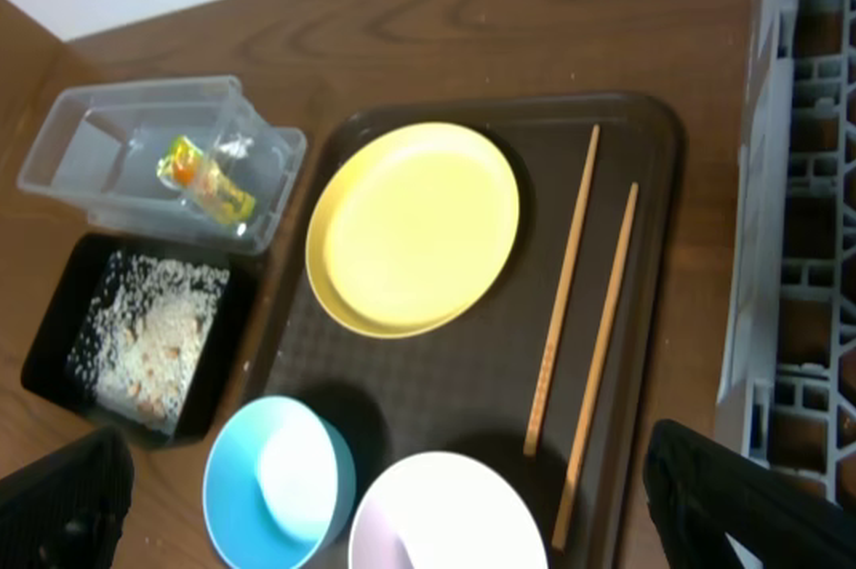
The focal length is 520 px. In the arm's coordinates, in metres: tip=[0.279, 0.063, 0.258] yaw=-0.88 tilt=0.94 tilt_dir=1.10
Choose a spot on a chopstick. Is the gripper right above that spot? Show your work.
Chopstick: at (568, 494)
Going straight down, the gripper lands at: (588, 493)
Error right in the picture ~ -0.011 m
Error up in the picture ~ -0.001 m
Picture right, in the arm's axes = (cos(yaw), sin(yaw)) = (cos(-0.88), sin(-0.88)) = (0.637, -0.771)
Picture up, in the arm's axes = (-sin(yaw), cos(yaw)) = (0.771, 0.637)
Move = error right * picture right + error up * picture up = -0.011 * (0.637, -0.771) + (-0.001) * (0.771, 0.637) = (-0.008, 0.008) m
Goal = tip + move = (0.279, 0.063) + (-0.008, 0.008) = (0.271, 0.071) m
Length of the move = sqrt((-0.008)**2 + 0.008**2) = 0.011 m
Lined up (within 0.02 m)? 0.011 < 0.02, so yes
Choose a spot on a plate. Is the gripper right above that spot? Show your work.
Plate: at (412, 230)
Going straight down, the gripper lands at: (588, 493)
Error right in the picture ~ -0.108 m
Error up in the picture ~ 0.199 m
Picture right, in the arm's axes = (cos(yaw), sin(yaw)) = (cos(-0.88), sin(-0.88)) = (0.637, -0.771)
Picture up, in the arm's axes = (-sin(yaw), cos(yaw)) = (0.771, 0.637)
Move = error right * picture right + error up * picture up = -0.108 * (0.637, -0.771) + 0.199 * (0.771, 0.637) = (0.085, 0.210) m
Goal = tip + move = (0.279, 0.063) + (0.085, 0.210) = (0.364, 0.273) m
Length of the move = sqrt(0.085**2 + 0.210**2) = 0.227 m
Lined up (within 0.02 m)? 0.227 >= 0.02, so no
